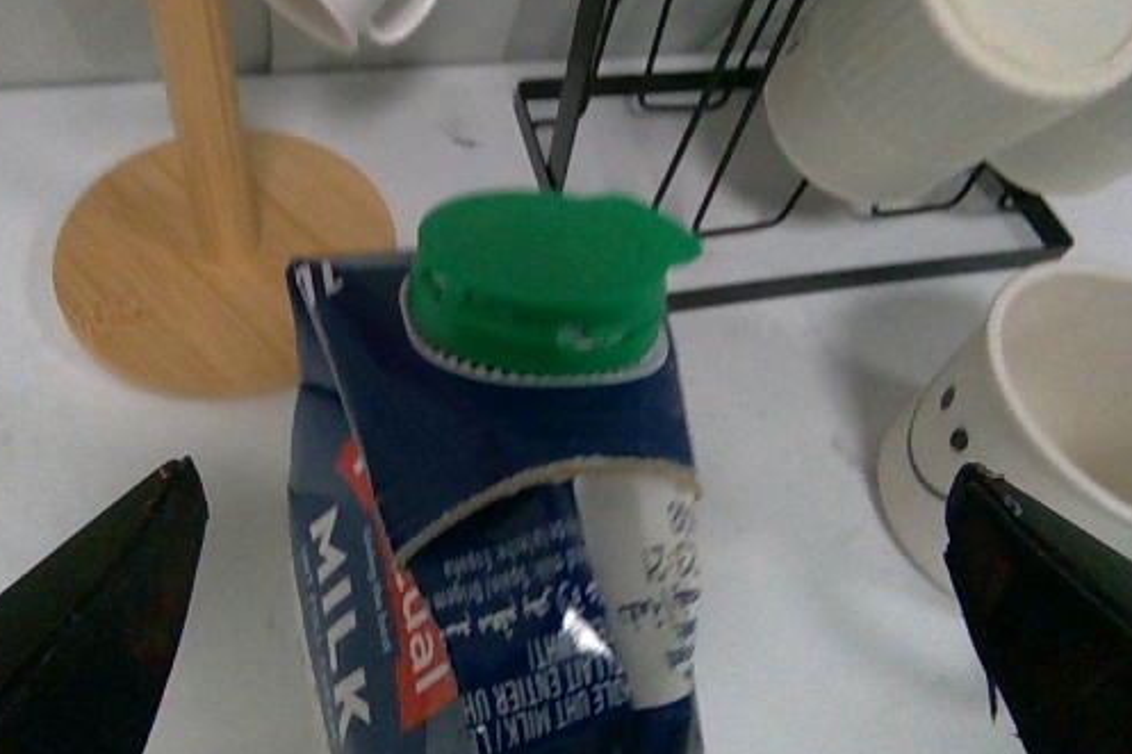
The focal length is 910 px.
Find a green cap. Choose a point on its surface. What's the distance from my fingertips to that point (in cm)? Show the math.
Where the fingertips would meet: at (555, 470), depth ≈ 10.2 cm
Green cap: at (529, 281), depth ≈ 10.0 cm
Ahead = object depth − fingertip depth = 10.0 − 10.2 = -0.2 cm
Right of the fingertips ≈ -0.3 cm
Down from the fingertips ≈ -2.1 cm
Straight-line distance = √(ahead² + right² + down²) = √((-0.2)² + (-0.3)² + (-2.1)²) = 2.1 cm
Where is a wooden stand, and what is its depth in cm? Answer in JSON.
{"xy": [174, 251], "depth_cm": 33.7}
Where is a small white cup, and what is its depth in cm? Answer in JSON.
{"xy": [1010, 3], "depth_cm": 24.4}
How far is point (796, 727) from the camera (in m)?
0.269
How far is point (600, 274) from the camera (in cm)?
10.4
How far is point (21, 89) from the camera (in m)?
0.395
